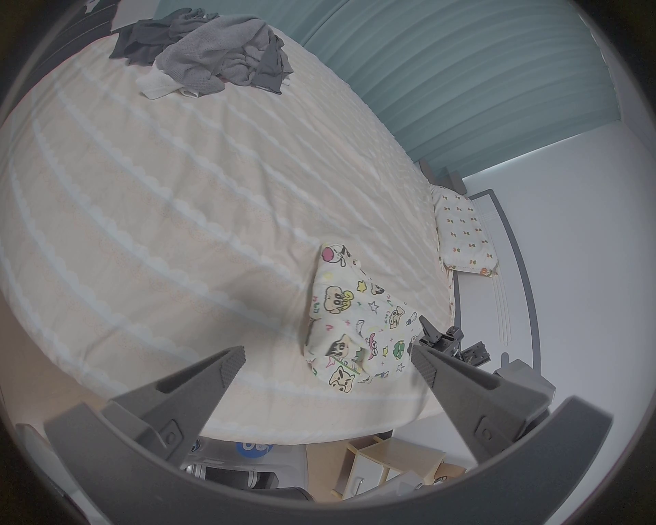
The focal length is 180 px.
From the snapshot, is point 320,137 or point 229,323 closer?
point 229,323

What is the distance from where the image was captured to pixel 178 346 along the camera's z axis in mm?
149

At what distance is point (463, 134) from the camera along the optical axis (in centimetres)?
100.3

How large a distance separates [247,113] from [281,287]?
0.359 m

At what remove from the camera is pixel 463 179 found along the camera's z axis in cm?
127.8

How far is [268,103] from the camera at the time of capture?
0.326 metres

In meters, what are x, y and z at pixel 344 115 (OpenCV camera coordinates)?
(0.066, -0.567, 0.560)

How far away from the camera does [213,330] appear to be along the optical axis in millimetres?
180

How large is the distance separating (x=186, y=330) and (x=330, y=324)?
0.576 feet

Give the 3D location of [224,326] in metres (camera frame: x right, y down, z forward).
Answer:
(-0.124, 0.078, 0.190)

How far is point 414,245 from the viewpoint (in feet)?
2.071

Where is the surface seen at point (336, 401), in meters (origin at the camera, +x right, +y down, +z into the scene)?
(0.017, 0.244, 0.262)

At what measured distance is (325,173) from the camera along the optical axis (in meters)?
0.384

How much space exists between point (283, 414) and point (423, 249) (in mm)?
737

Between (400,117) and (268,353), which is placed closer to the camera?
(268,353)

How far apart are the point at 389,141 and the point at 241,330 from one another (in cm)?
110.1

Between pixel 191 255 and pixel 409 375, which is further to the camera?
pixel 409 375

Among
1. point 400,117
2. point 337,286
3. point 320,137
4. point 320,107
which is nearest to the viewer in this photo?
point 337,286

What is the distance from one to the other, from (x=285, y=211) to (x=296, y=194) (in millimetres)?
47

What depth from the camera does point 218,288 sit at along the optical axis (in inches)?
7.73

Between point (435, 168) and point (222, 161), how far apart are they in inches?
71.17

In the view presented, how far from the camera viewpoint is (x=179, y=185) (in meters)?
0.183

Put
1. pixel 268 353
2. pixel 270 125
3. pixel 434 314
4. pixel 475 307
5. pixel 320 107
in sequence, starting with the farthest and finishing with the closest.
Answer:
pixel 475 307 > pixel 434 314 > pixel 320 107 > pixel 270 125 > pixel 268 353
